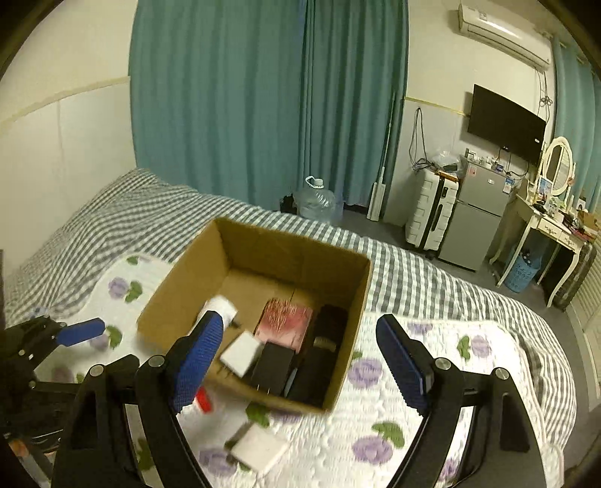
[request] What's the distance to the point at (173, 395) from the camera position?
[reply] I'd say 2.3 inches.
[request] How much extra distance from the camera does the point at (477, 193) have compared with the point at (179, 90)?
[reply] It's 14.8 inches farther away.
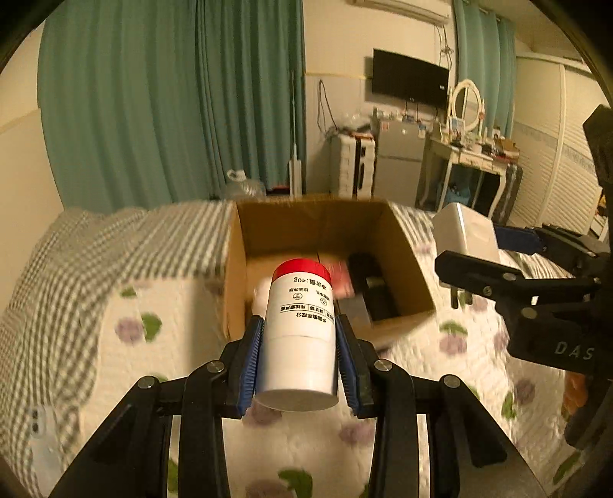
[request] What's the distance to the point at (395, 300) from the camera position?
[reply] I'd say 11.9 inches.
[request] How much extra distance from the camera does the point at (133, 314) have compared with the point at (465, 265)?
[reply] It's 6.4 inches farther away.
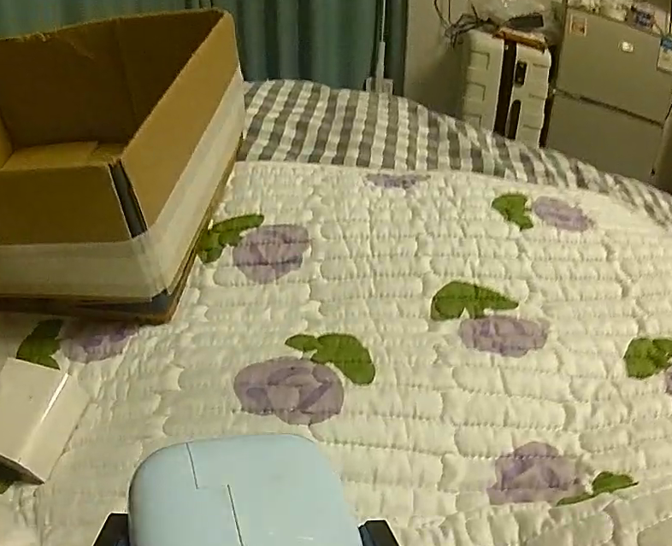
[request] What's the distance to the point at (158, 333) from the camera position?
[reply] I'd say 10.3 inches.
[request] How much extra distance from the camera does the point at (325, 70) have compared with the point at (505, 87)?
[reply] It's 22.3 inches farther away.
